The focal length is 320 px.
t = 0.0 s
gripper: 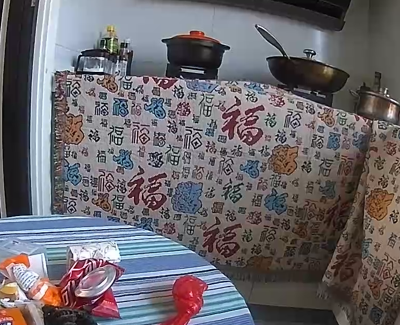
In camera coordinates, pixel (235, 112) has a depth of 85.1 centimeters.
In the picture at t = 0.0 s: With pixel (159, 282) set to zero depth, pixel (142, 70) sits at 89.9 centimeters.
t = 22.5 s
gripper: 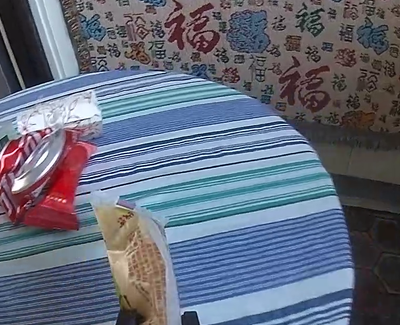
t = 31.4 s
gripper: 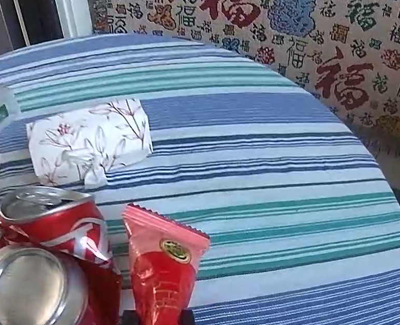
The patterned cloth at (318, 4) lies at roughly 50.0 centimeters from the camera.
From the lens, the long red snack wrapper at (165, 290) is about 11.2 centimeters away.
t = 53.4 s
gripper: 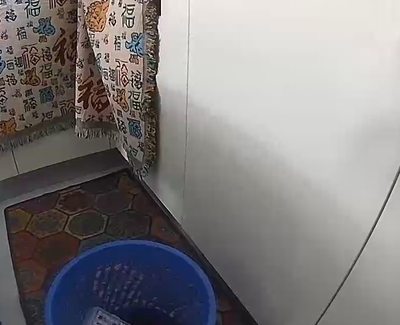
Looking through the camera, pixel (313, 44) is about 33.7 centimeters away.
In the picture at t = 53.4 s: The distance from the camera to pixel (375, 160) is 30.3 centimeters.
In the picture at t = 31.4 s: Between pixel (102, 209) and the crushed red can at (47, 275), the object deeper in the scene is pixel (102, 209).
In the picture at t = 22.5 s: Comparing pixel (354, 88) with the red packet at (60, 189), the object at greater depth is pixel (354, 88).
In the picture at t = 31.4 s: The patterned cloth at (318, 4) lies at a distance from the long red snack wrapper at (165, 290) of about 56.5 centimeters.
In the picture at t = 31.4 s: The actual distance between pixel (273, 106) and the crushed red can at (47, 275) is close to 23.3 centimeters.
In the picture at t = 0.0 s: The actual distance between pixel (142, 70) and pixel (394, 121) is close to 103.1 centimeters.
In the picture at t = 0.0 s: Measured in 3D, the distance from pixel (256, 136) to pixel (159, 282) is 51.5 centimeters.
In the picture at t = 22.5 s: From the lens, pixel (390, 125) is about 64.9 centimeters away.
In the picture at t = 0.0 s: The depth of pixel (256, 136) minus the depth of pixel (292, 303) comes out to -14.1 centimeters.
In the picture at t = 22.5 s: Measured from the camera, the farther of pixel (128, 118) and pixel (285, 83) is pixel (285, 83).
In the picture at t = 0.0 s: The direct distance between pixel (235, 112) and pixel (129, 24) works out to 79.9 centimeters.
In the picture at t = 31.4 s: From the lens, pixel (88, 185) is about 19.5 centimeters away.
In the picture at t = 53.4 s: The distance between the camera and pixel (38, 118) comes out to 85.0 centimeters.
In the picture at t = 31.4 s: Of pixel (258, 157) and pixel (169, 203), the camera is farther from pixel (258, 157).
